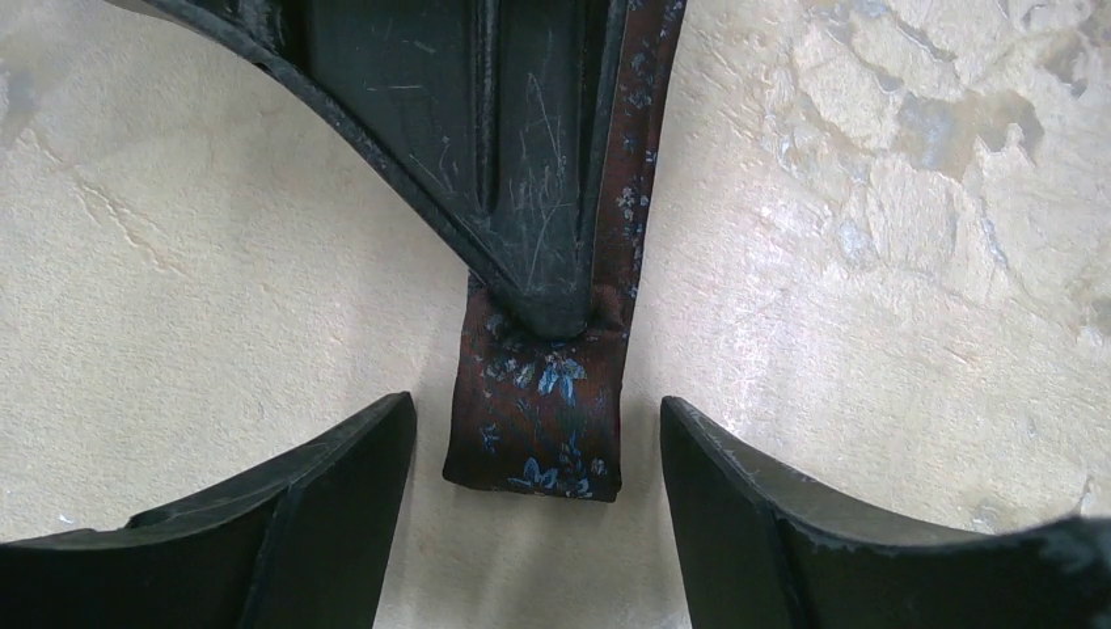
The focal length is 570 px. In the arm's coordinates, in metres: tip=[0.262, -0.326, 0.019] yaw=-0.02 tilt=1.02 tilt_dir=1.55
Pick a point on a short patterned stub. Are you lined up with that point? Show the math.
Short patterned stub: at (533, 444)
Going straight down, the gripper lands at: (534, 410)
Error right in the picture ≈ 0.000 m
Error up in the picture ≈ -0.008 m
Picture right, in the arm's axes = (cos(yaw), sin(yaw)) = (cos(-0.02), sin(-0.02)) = (1.000, -0.020)
Picture up, in the arm's axes = (-sin(yaw), cos(yaw)) = (0.020, 1.000)
Move = error right × picture right + error up × picture up = 0.000 × (1.000, -0.020) + (-0.008) × (0.020, 1.000) = (0.000, -0.008) m
Target = tip + move = (0.262, -0.326) + (0.000, -0.008) = (0.262, -0.334) m
Length of the move = √(0.000² + (-0.008)²) = 0.008 m
Lined up (within 0.02 m)? 0.008 < 0.02, so yes
